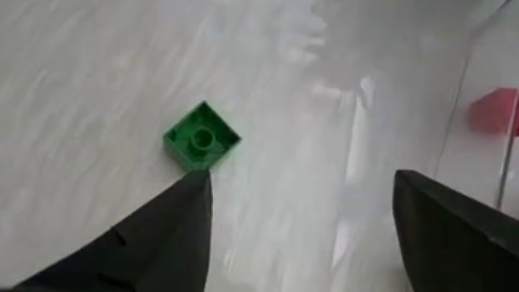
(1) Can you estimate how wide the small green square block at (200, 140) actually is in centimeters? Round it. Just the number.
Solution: 4
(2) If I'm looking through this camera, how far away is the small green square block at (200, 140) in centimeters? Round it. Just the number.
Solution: 27
